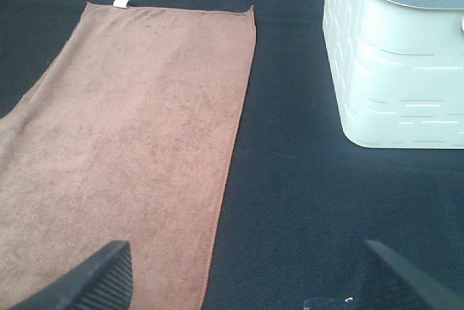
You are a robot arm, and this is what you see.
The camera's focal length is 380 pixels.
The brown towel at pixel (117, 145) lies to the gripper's left.
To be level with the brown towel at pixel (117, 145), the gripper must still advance 0.350 metres.
